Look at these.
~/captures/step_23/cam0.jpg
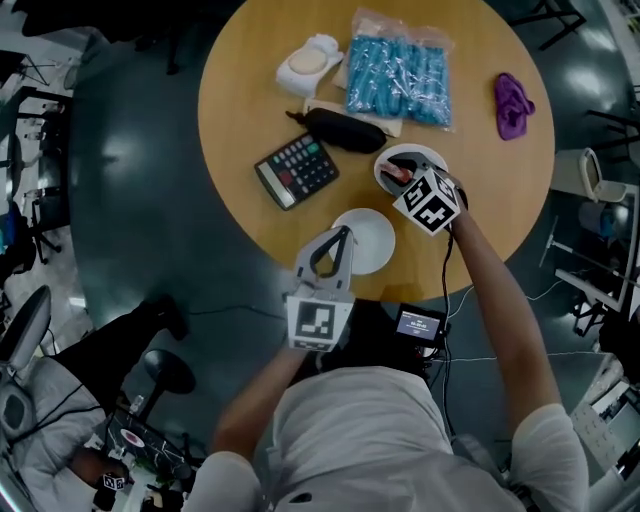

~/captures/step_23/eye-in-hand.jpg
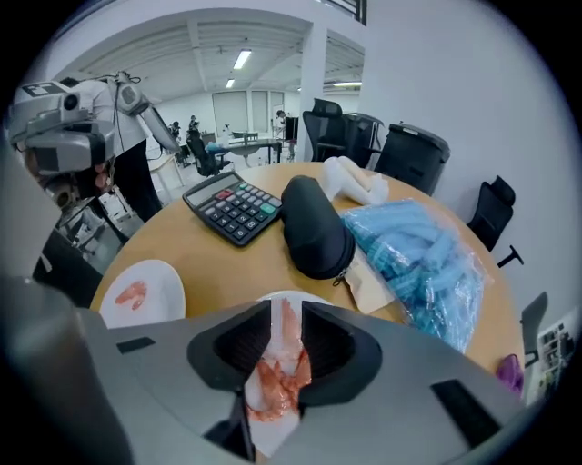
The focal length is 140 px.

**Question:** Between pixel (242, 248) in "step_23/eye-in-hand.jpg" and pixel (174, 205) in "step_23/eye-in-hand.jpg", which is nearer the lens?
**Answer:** Pixel (242, 248) in "step_23/eye-in-hand.jpg"

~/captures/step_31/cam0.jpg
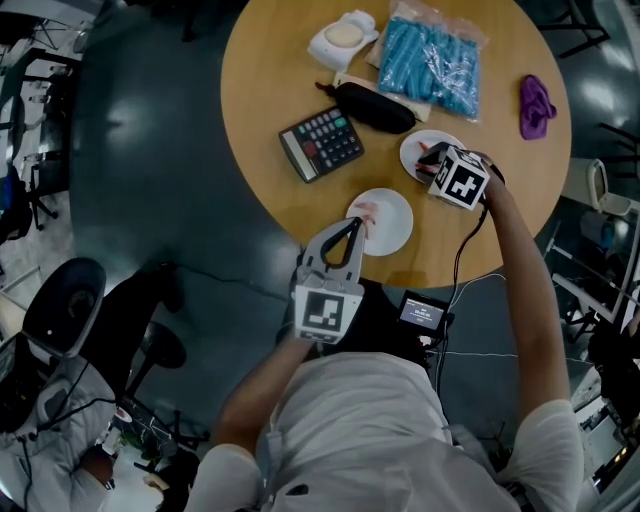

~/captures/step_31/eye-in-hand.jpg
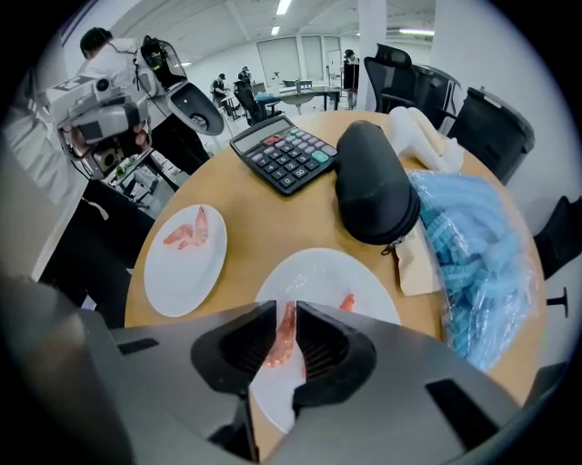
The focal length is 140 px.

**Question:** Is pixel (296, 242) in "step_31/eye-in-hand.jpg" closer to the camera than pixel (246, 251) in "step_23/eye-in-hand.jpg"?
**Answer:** Yes

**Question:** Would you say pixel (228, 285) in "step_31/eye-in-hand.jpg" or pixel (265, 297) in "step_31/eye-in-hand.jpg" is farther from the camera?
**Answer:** Pixel (228, 285) in "step_31/eye-in-hand.jpg"

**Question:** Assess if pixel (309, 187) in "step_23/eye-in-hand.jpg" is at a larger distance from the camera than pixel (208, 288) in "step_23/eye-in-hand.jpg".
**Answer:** Yes

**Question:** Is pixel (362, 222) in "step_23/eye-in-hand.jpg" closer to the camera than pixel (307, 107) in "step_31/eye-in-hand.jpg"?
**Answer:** Yes

